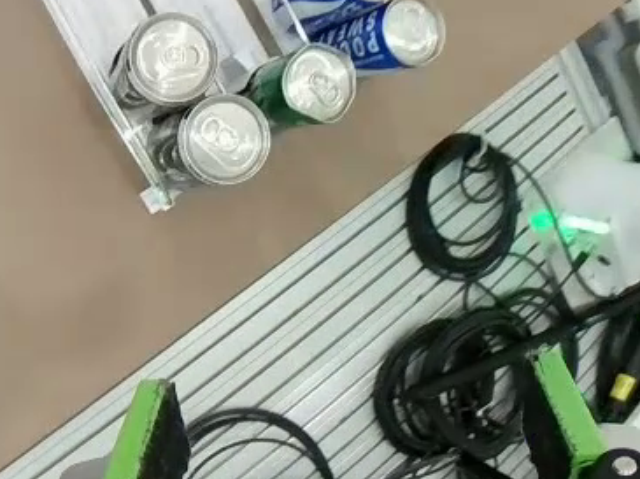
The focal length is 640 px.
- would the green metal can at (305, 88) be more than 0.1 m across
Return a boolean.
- False
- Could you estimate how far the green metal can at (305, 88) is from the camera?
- 395 mm
